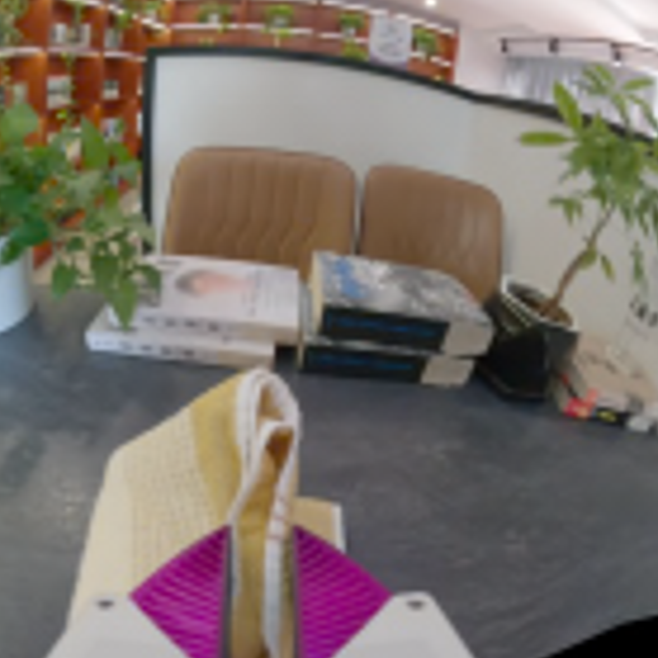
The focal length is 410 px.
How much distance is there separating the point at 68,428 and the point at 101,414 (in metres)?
0.036

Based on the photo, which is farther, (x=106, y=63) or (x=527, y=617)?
(x=106, y=63)

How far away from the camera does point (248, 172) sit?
863mm

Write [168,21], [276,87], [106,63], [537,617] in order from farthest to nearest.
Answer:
[168,21], [106,63], [276,87], [537,617]

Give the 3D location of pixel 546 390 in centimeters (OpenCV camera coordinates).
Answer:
(29.0, 7.2, 48.5)

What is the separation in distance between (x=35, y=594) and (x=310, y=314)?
397mm

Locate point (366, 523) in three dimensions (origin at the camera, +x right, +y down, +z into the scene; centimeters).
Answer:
(3.6, 15.6, 31.2)

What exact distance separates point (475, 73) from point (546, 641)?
5.099m

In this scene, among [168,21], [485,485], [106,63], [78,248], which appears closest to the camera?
[485,485]

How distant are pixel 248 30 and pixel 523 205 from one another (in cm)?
411.8

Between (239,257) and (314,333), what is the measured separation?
1.781 feet

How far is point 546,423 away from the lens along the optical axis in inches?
18.45

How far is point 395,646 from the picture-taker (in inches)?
2.88

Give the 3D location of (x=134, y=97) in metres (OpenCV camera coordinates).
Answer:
(-1.760, -2.345, 3.264)

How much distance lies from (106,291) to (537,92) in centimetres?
447.3

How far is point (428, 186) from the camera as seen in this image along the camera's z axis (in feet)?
3.282

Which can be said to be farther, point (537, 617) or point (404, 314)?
point (404, 314)

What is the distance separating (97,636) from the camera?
0.207 feet

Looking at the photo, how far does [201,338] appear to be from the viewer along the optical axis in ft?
1.425

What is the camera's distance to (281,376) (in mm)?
446

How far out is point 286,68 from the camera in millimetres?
1213

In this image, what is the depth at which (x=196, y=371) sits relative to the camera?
42.2 centimetres
